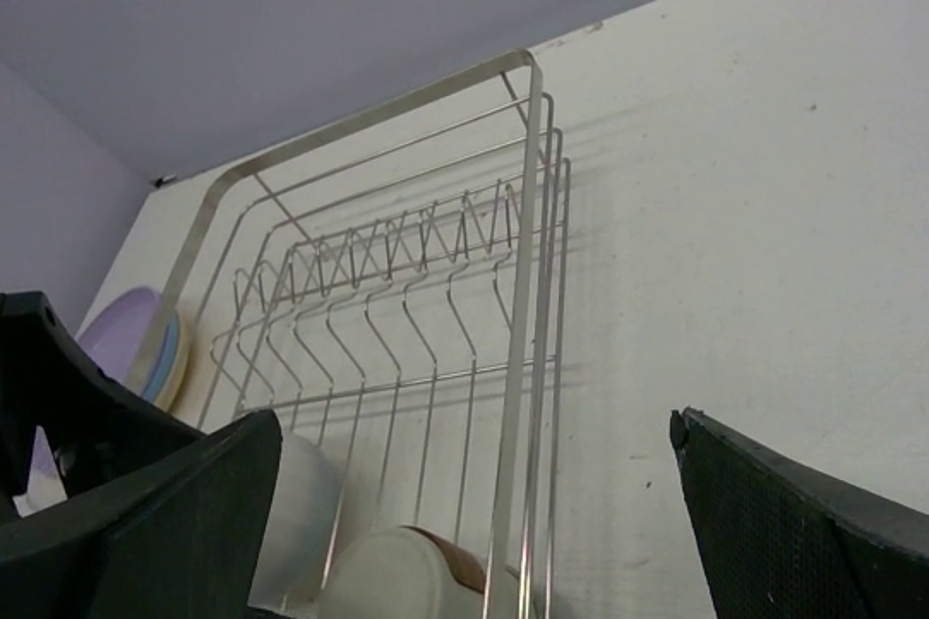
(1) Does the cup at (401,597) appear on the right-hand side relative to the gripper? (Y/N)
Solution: N.
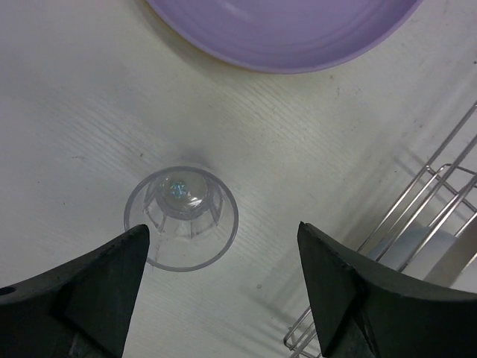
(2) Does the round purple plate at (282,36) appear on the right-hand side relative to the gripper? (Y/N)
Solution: Y.
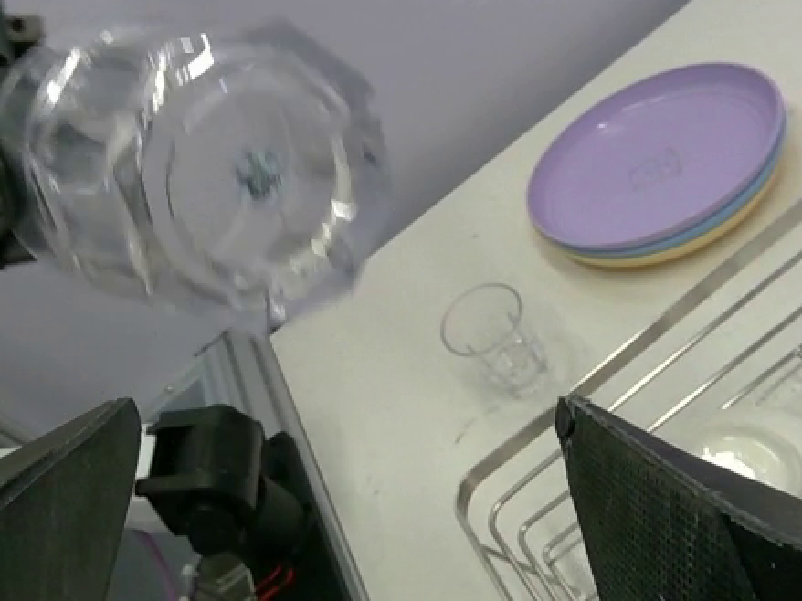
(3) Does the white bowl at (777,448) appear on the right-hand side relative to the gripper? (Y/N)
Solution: Y.
